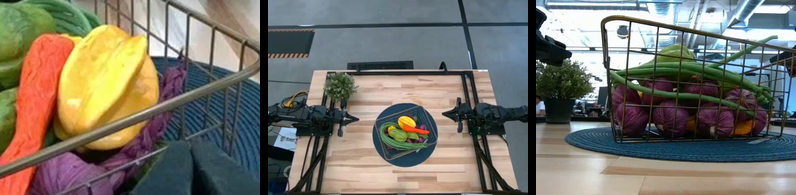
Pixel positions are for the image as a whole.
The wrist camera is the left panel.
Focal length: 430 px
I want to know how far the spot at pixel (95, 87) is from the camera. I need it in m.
0.274 meters.
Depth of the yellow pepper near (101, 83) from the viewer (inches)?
10.9 inches.
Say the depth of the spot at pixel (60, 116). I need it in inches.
10.5 inches.
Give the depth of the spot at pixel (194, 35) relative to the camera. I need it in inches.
21.2 inches.
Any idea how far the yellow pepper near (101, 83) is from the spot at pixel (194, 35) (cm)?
28.9 centimeters.
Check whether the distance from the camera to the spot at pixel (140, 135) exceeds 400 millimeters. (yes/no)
No.
